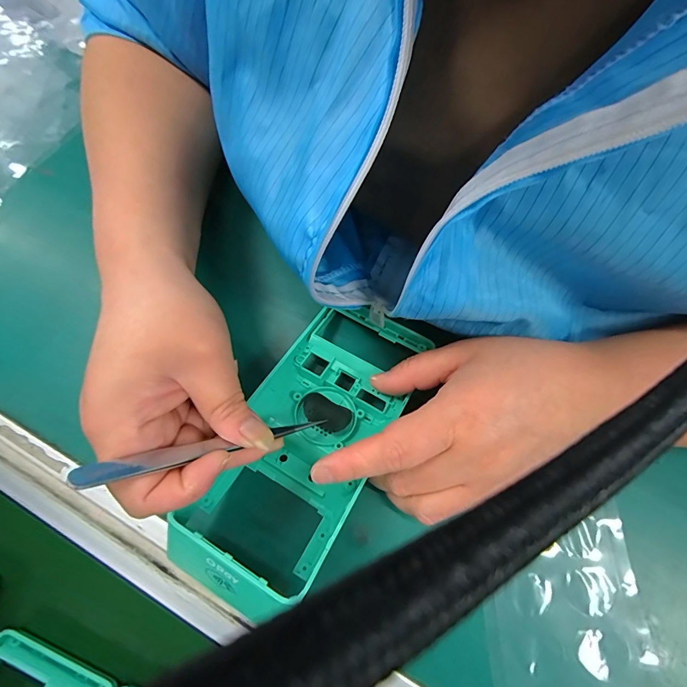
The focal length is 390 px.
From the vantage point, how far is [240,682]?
0.764ft

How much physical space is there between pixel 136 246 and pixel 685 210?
239 mm

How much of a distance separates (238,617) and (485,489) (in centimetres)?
16.1

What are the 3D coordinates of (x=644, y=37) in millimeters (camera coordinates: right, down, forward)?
(98, -100, 127)

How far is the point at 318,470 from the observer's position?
0.618 ft

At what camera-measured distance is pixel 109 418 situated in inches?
6.34

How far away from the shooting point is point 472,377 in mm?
193

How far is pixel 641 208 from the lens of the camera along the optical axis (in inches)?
6.05

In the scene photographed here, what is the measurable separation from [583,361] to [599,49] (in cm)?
13.6

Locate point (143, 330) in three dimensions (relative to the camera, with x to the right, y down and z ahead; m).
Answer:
(-0.087, -0.006, 0.169)

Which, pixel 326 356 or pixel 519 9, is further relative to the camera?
pixel 326 356

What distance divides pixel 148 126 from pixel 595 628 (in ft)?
1.28

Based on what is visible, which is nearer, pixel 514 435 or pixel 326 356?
pixel 514 435

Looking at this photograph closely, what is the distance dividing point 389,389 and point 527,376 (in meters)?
0.07

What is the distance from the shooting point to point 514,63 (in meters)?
0.16

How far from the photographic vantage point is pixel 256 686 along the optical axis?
0.23 metres

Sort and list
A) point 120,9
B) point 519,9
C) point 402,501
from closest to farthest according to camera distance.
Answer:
point 519,9, point 402,501, point 120,9

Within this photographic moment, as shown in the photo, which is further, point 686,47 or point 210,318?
point 210,318

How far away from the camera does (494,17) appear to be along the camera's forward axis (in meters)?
0.15

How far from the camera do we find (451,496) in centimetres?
19.4

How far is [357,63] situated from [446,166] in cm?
5.8

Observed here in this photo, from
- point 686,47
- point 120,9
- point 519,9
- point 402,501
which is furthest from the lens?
point 120,9

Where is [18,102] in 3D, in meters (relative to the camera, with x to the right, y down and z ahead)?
(-0.301, -0.224, 0.360)
